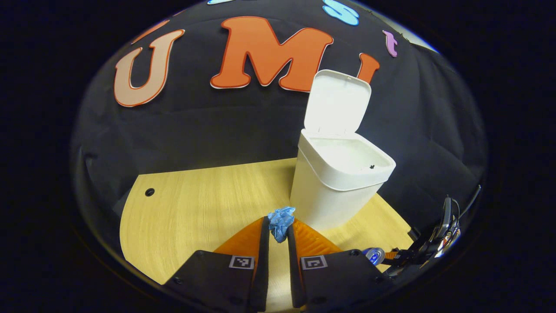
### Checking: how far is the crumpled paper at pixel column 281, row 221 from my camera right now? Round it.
13 cm

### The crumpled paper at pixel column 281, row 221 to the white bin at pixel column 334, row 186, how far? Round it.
13 cm

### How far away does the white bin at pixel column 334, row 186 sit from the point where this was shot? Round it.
22 cm

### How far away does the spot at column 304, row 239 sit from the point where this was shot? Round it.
10 cm

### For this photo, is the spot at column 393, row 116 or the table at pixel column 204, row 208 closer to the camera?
the table at pixel column 204, row 208

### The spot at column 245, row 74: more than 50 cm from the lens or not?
no

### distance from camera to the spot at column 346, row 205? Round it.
28 cm

